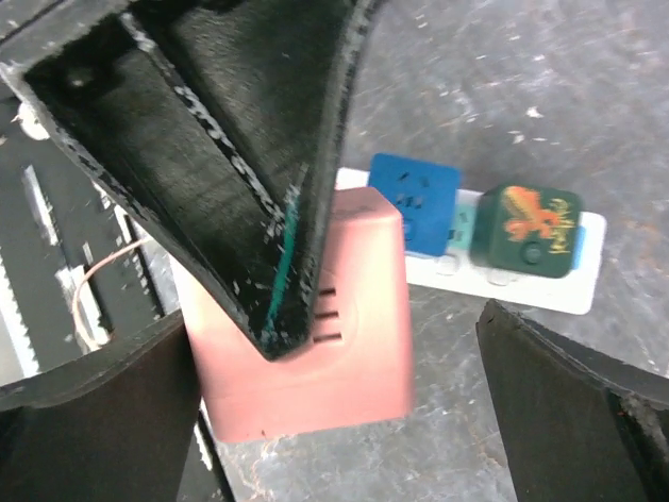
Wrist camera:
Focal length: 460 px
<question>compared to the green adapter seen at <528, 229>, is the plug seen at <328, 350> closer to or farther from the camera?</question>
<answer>closer</answer>
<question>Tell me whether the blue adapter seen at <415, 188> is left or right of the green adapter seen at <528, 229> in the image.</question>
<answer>left</answer>
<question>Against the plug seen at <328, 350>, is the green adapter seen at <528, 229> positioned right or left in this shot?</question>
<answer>right</answer>
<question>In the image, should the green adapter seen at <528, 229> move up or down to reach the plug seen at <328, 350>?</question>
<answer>down</answer>
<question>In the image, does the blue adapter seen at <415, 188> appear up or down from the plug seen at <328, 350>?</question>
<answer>up</answer>
